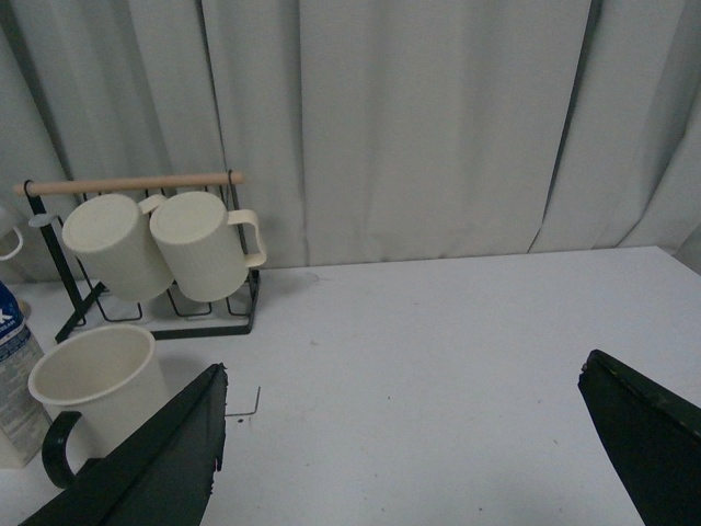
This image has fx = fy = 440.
Q1. So how far away from us is point (x=457, y=244) in this picture? No need to be exact.
A1. 65 cm

Q2. Find the distance between point (x=128, y=345) and the camera. No need to be exact.
A2. 40 cm

Q3. Point (x=418, y=201) closer than point (x=179, y=128)? Return a boolean.
A3. false

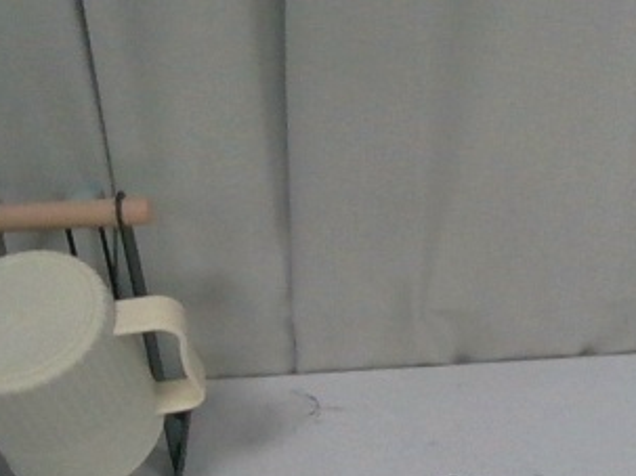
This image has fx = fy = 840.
Q4. So how far away from us is point (x=9, y=388) in this picture? No need to be exact.
A4. 34 cm

Q5. Find the distance between point (x=559, y=277) and the camera. No need to be exact.
A5. 52 cm

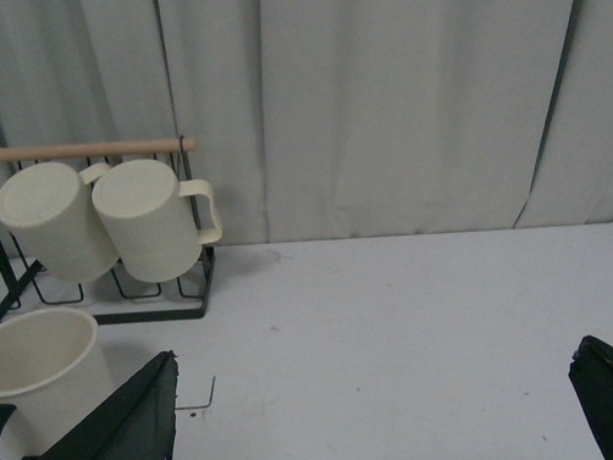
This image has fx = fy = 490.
Q6. So how far away from us is point (x=31, y=153) in this picture? No need to be exact.
A6. 49 cm

Q7. Find the distance between point (x=319, y=287) and the camera. No need to be exact.
A7. 57 cm

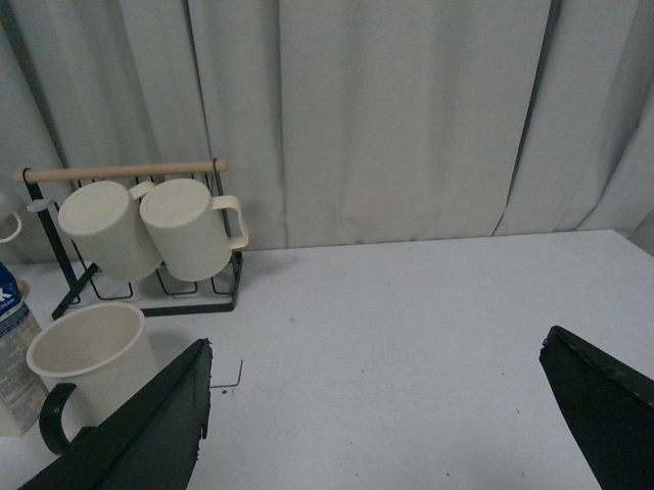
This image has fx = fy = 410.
Q8. So how far away from us is point (x=369, y=286) in this picture? No need to be exact.
A8. 57 cm

Q9. Find the distance between point (x=609, y=127) and the camera. No need to be exact.
A9. 56 cm

